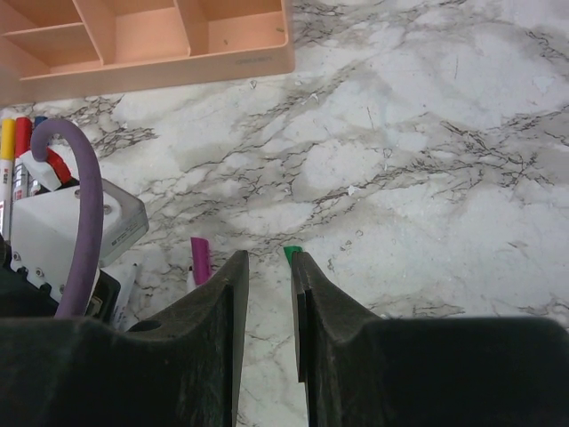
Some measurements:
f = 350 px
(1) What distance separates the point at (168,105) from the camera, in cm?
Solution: about 33.1 cm
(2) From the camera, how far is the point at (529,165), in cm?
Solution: about 27.8 cm
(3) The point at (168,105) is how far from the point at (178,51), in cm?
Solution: about 5.0 cm
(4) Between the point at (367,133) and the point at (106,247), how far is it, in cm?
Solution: about 21.9 cm
